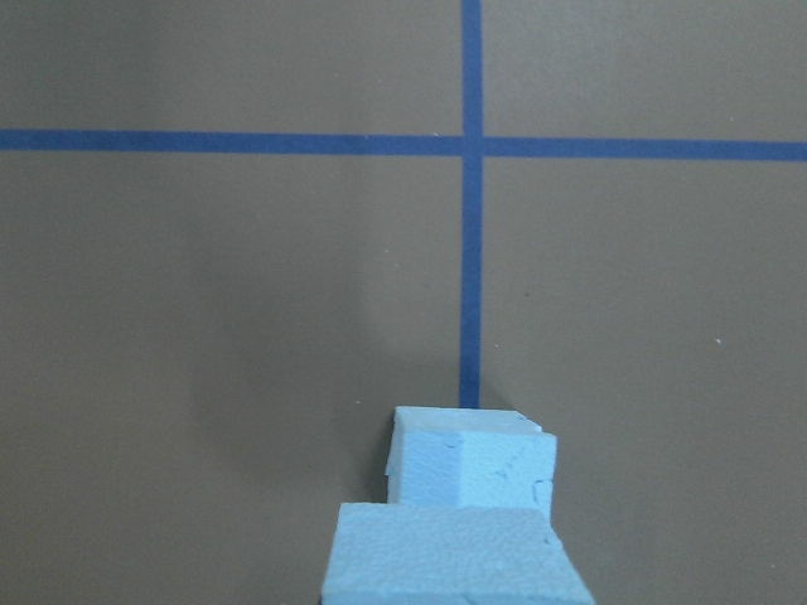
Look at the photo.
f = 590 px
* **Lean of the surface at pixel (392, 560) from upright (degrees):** 11°
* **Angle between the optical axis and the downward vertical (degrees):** 3°
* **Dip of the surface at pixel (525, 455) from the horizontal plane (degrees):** 2°
